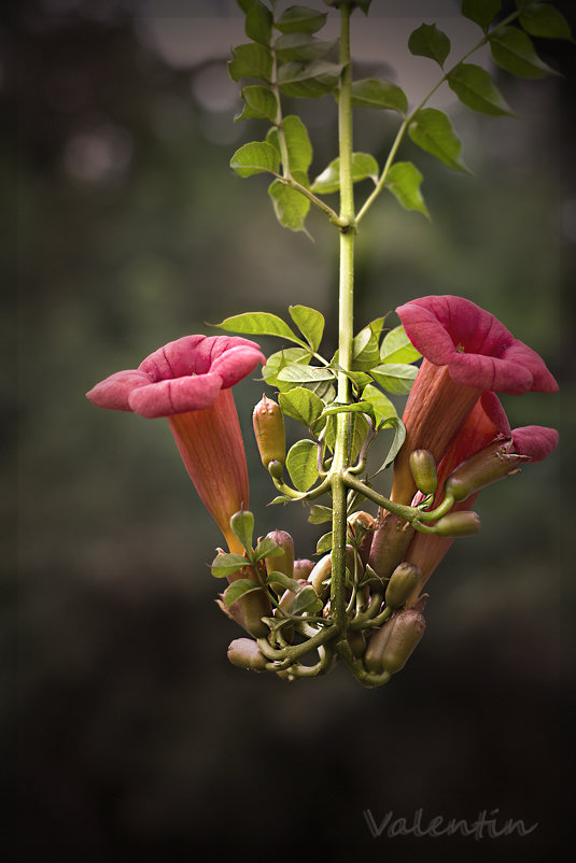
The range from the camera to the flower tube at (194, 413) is 9.5 in.
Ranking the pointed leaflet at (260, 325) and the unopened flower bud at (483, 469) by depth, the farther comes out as the pointed leaflet.
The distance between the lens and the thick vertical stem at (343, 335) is 9.9 in.
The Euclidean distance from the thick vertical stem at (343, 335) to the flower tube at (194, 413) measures 1.9 in.
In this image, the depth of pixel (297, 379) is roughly 10.0 in.
